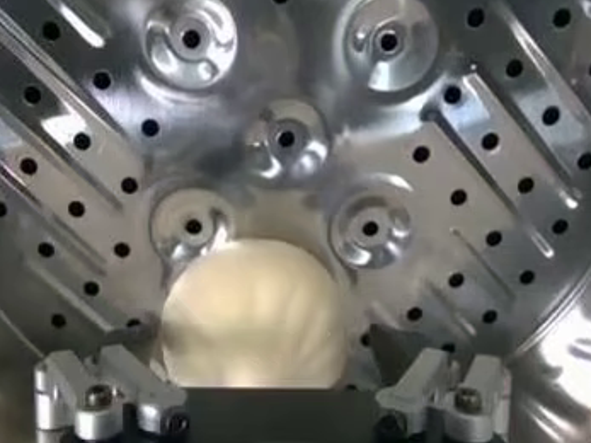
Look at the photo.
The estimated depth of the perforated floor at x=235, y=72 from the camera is 20 cm.
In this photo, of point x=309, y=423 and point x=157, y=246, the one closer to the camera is point x=309, y=423.
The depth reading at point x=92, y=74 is 20 cm.
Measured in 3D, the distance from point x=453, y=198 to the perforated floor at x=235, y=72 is 10 cm.
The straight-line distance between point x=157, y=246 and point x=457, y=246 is 12 cm.
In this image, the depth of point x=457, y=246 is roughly 24 cm.
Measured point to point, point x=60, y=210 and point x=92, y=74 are 6 cm apart.
